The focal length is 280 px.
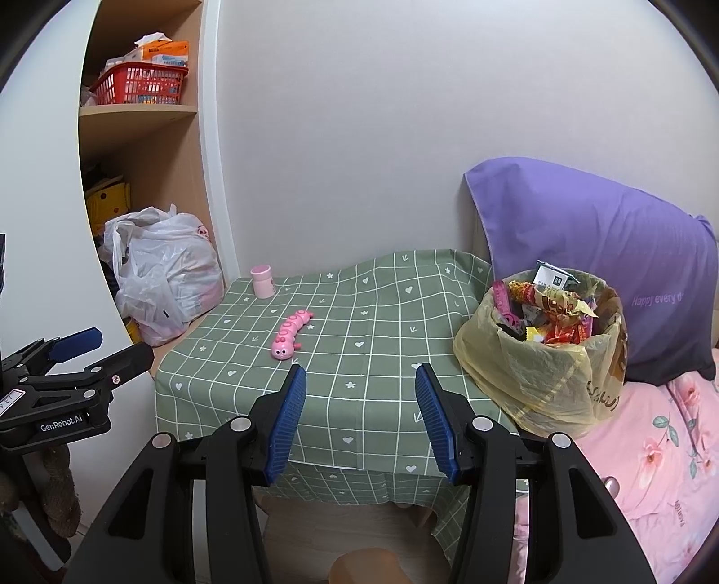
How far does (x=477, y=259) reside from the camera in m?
0.549

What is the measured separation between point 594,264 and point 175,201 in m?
0.975

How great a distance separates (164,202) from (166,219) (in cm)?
13.4

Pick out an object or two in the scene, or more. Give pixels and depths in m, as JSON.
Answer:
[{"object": "full trash bin", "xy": [546, 360], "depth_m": 0.256}]

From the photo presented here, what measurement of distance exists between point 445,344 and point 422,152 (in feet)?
1.301

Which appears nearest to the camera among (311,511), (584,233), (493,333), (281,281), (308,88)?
(493,333)

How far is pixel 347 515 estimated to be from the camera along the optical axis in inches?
31.93

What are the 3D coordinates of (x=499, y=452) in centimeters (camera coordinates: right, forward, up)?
(3.8, 6.2, -4.1)

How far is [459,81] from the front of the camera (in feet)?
1.403

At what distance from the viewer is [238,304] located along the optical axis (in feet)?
1.969

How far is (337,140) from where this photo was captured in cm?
53.1

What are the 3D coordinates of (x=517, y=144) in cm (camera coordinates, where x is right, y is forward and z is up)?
(35.2, 47.5, 35.1)

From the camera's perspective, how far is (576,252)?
421mm

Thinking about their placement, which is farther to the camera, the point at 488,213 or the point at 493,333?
the point at 488,213

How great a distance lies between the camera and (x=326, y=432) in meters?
0.356

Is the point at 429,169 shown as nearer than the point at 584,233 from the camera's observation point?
No

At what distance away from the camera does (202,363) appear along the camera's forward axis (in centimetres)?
42.2

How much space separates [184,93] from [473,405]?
2.829ft
